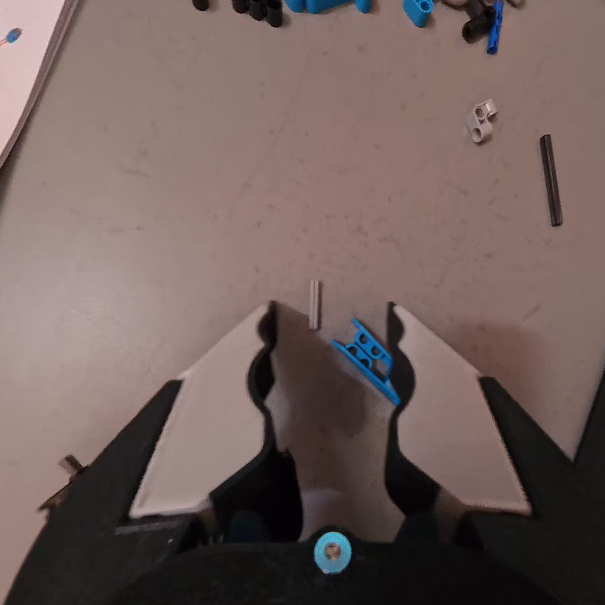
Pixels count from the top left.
(1) Please tell me whether pixel column 260, row 399 or pixel column 131, row 360 is farther from the camera.
Solution: Pixel column 131, row 360.
(2) Range to pixel column 375, row 256?
Solution: 16.4 cm.
(3) Camera-to-pixel column 429, row 26 range?
Solution: 17.8 cm.
